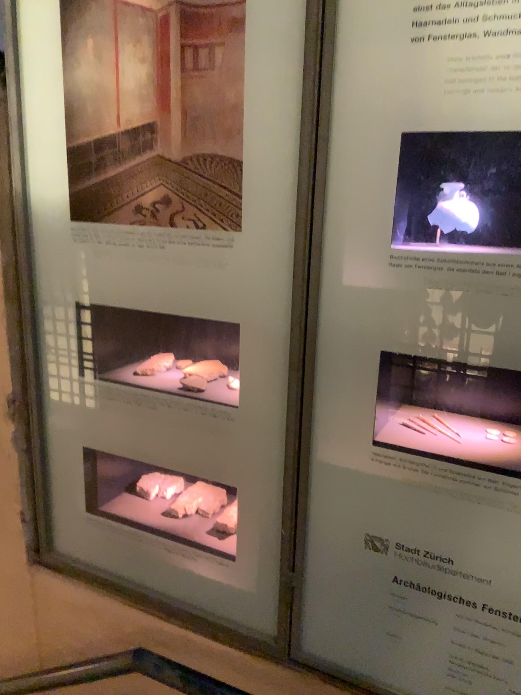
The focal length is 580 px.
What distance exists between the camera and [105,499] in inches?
50.0

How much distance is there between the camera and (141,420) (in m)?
1.11

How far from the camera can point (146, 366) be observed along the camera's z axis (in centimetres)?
125

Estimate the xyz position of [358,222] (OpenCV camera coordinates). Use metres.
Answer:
(0.14, -0.17, 0.83)

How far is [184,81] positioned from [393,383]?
1.89 ft

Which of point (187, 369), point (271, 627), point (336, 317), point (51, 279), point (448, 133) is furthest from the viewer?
point (187, 369)

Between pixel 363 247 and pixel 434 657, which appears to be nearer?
pixel 363 247

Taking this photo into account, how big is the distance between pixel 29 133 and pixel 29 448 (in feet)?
2.10

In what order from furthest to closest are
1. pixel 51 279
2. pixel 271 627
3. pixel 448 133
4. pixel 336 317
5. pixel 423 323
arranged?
pixel 51 279 > pixel 271 627 > pixel 336 317 > pixel 423 323 > pixel 448 133

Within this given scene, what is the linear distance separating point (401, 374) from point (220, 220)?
38 cm

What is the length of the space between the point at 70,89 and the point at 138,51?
159 millimetres

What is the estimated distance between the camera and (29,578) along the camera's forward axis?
1.32 meters

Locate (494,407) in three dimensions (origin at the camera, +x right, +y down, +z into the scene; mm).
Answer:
(412, 118, 1016)

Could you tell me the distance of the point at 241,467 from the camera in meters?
1.02

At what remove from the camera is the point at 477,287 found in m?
0.78

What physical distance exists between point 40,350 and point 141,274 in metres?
0.32

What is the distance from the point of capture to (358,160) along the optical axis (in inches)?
32.0

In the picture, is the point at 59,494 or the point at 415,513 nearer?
the point at 415,513

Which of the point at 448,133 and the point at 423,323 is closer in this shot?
the point at 448,133

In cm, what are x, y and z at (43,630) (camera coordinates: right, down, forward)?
(-50, 67, 133)

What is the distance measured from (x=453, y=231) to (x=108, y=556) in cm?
94

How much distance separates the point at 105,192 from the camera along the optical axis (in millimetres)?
1034

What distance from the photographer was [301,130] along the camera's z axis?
83 cm
